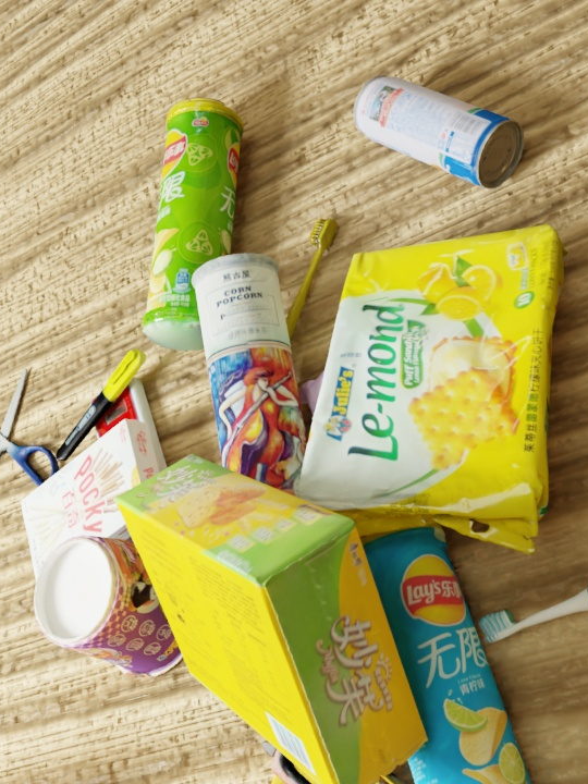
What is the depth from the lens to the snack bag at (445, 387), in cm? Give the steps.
Edge pixels: (520, 228), (520, 551)
Real size across the view ≈ 21.7 cm
Size in pixels = 551 − 228 = 323 px
Focal length ≈ 1000 px
Depth = focal length × real size / size in pixels = 1000 × 21.7 / 323 = 67.2 cm
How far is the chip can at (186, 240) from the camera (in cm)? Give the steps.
Edge pixels: (207, 98), (178, 350)
Real size across the view ≈ 22.3 cm
Size in pixels = √((207 − 178)² + (350 − 98)²) = 254 px
Depth = focal length × real size / size in pixels = 1000 × 22.3 / 254 = 87.8 cm
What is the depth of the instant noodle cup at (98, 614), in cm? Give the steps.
Edge pixels: (33, 607), (162, 608)
Real size across the view ≈ 10.1 cm
Size in pixels = √((162 − 33)² + (608 − 607)²) = 129 px
Depth = focal length × real size / size in pixels = 1000 × 10.1 / 129 = 78.3 cm
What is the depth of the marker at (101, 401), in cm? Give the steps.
Edge pixels: (140, 351), (59, 464)
Real size across the view ≈ 12.4 cm
Size in pixels = √((140 − 59)² + (464 − 351)²) = 139 px
Depth = focal length × real size / size in pixels = 1000 × 12.4 / 139 = 89.2 cm
